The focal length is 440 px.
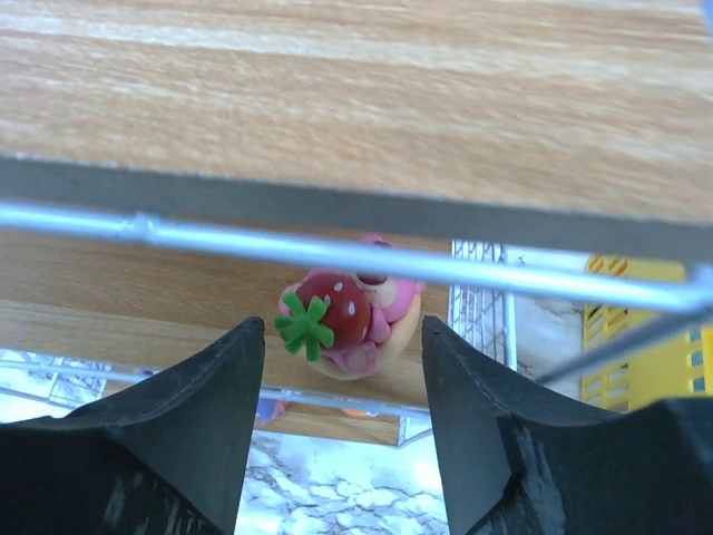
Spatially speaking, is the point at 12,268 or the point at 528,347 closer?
the point at 12,268

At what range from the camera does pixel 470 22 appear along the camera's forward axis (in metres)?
0.054

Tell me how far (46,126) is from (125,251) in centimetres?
19.1

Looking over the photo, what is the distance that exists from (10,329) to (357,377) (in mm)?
165

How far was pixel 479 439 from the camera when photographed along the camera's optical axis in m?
0.079

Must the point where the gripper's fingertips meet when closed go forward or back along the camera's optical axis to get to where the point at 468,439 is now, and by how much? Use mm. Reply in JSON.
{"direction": "back", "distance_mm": 62}

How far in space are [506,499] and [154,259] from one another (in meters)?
0.200

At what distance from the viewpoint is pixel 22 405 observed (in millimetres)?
430

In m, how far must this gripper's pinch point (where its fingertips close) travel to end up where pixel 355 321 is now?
0.006

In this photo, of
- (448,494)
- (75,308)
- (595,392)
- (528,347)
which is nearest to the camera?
(448,494)

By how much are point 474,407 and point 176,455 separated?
2.17 inches

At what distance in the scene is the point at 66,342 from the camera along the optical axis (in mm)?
199

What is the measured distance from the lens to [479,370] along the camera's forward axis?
3.75 inches

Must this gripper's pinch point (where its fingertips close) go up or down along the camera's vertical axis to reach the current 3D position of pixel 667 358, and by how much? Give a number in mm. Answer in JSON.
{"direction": "down", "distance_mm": 38}

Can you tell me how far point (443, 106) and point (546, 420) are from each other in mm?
46

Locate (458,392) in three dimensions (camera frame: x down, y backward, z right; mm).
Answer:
(27, -95, 21)

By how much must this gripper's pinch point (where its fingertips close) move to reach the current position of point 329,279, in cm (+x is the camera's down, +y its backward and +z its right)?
(-1.6, -0.6, -0.5)

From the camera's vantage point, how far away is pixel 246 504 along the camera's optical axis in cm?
39.7

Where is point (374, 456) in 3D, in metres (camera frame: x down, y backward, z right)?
(0.177, -0.414, 0.015)

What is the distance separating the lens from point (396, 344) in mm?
174

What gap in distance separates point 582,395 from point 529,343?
6.9 cm

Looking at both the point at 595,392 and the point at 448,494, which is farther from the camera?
the point at 595,392

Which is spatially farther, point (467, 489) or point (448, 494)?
point (448, 494)

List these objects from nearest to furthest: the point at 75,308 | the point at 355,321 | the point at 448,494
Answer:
the point at 448,494
the point at 355,321
the point at 75,308

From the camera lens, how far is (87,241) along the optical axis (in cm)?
22.1

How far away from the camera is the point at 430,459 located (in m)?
0.414

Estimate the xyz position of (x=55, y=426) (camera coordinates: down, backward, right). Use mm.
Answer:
(22, -61, -43)
